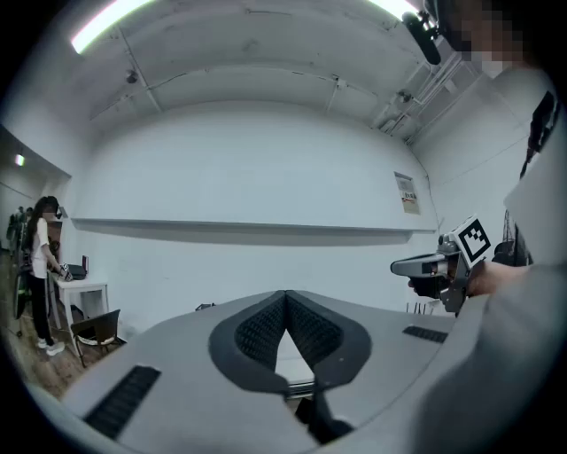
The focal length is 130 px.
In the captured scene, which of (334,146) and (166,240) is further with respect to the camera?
(334,146)

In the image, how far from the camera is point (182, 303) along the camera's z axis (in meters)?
0.913

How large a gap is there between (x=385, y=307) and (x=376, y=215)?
1.063 m

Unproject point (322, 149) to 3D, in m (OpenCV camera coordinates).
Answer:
(0.390, -0.792, 1.236)

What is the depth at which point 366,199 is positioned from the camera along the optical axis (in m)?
1.207

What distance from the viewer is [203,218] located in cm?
93.0

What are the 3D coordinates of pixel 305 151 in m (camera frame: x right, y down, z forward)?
(0.198, -0.732, 1.191)

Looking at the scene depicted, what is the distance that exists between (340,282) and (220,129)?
1.931 metres

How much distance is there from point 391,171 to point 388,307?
5.467ft

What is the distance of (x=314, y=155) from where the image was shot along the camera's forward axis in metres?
1.197

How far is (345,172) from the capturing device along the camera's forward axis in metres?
1.224

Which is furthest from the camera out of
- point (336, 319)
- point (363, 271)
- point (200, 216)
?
point (363, 271)

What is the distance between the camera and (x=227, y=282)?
101.9 cm

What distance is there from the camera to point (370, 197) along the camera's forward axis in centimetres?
122.3

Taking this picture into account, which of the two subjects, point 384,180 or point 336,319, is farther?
point 384,180

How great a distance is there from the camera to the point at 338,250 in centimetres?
122.4

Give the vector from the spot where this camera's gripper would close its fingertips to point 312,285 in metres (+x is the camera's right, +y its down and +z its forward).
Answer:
(0.236, 0.466, 1.012)

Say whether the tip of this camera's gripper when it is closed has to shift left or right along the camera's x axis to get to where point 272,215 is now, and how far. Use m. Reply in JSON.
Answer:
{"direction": "left", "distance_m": 0.103}

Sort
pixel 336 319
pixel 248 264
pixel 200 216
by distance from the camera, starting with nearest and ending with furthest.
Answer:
pixel 336 319 < pixel 200 216 < pixel 248 264

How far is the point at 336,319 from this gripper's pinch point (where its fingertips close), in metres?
0.051

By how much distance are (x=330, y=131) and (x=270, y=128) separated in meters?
0.685

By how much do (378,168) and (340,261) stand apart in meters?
1.201

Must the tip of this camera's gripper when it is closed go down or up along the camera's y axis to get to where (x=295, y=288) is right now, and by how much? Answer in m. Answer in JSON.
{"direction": "down", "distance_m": 0.482}

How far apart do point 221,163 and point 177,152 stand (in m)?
0.512

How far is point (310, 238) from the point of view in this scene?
1201 millimetres

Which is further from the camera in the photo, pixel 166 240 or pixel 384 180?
pixel 384 180

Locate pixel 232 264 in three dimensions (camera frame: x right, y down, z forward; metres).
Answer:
(-0.435, 0.318, 1.055)
